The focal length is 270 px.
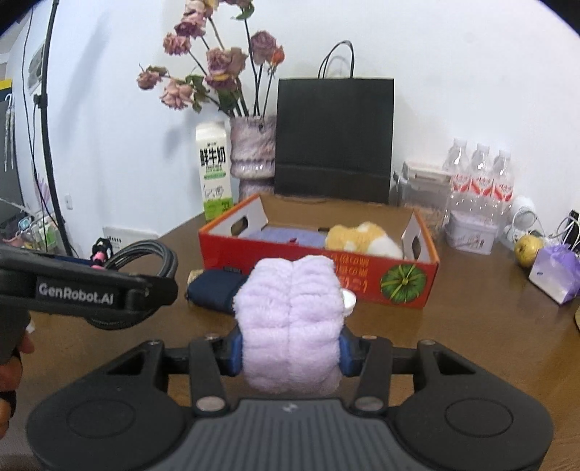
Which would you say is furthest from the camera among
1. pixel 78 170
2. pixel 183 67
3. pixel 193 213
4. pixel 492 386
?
pixel 78 170

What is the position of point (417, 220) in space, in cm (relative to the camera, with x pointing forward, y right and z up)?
(43.5, 22.2, 7.3)

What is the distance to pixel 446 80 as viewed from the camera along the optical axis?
44.1 centimetres

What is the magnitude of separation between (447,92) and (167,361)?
27.35 inches

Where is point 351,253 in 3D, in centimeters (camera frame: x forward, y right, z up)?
(31.5, 7.1, 0.9)

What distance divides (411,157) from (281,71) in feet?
1.268

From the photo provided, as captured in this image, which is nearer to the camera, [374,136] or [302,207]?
[374,136]

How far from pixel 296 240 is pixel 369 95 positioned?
12.50 inches

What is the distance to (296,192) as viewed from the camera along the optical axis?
1.920 feet

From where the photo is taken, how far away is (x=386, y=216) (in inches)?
19.66

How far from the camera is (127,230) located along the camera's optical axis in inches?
39.71

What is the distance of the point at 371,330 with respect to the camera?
296 mm

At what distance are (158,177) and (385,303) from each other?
0.852 metres

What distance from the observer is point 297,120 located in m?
0.515

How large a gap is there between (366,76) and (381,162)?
24.1 cm

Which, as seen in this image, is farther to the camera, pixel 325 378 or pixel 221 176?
pixel 221 176

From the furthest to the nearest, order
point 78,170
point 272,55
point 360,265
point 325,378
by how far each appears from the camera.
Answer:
point 78,170 > point 272,55 > point 360,265 > point 325,378

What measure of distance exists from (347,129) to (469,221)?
31.3 cm

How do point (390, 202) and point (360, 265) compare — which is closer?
point (360, 265)

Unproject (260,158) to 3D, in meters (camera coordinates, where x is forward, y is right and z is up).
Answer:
(0.566, -0.069, 0.230)

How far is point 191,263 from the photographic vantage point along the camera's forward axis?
441 mm

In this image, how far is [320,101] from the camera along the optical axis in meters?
0.481

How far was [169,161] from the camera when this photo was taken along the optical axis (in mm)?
790
